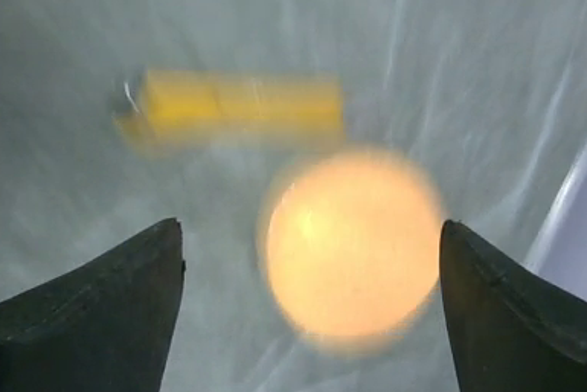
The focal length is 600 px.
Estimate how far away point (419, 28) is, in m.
0.376
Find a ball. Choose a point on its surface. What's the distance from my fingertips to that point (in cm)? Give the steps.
Where the fingertips would meet: at (308, 235), depth ≈ 14.9 cm
Ball: at (352, 244), depth ≈ 38.6 cm
Ahead = object depth − fingertip depth = 38.6 − 14.9 = 23.7 cm
Right of the fingertips ≈ 2.0 cm
Down from the fingertips ≈ 3.5 cm
Total distance = √(ahead² + right² + down²) = √(23.7² + 2.0² + 3.5²) = 24.0 cm
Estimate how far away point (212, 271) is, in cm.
36.1
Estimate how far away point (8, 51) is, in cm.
31.0
